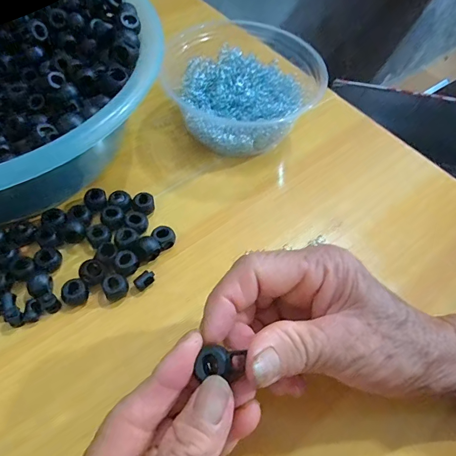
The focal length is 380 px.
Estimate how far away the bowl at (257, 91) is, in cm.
34.2
